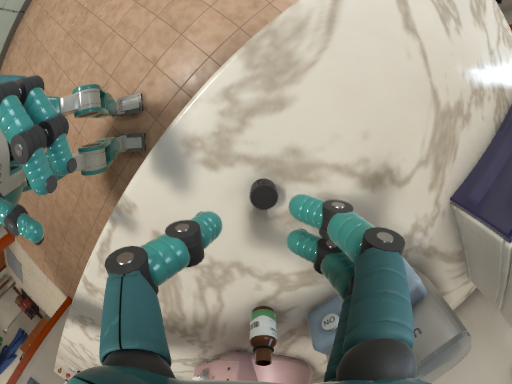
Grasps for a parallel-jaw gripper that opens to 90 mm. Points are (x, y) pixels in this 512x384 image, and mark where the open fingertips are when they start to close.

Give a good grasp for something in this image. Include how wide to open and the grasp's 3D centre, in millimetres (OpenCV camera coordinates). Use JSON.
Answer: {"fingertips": [[239, 336], [287, 336]], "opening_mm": 51, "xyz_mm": [8, 152, 192]}

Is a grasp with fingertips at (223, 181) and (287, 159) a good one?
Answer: No

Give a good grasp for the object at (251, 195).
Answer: [[236, 192], [290, 190]]

